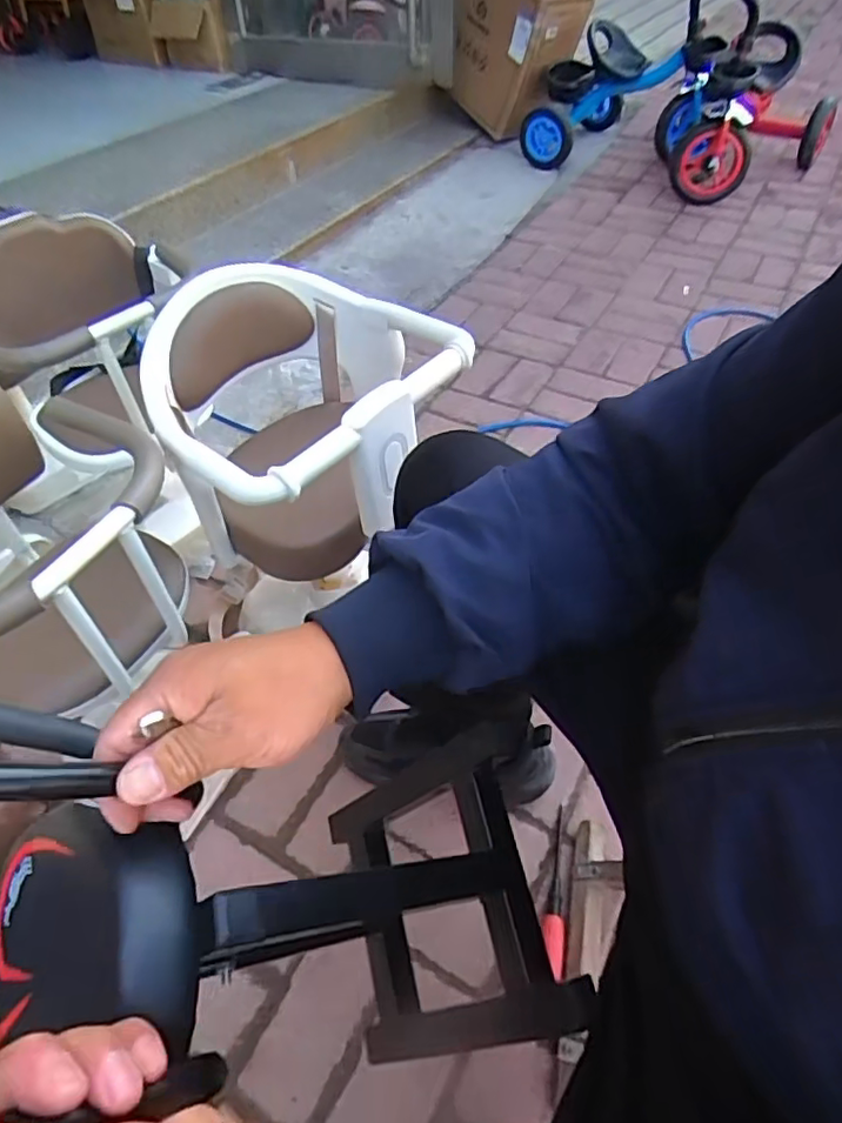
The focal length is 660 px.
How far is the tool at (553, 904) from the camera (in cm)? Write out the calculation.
Opposite edges: (559, 805), (558, 980)
Actual size across the line of sight ≈ 21.0 cm
Apparent size = √((559 - 558)² + (980 - 805)²) = 175 px
Depth = focal length · actual size / apparent size = 660 · 21.0 / 175 = 79.2 cm
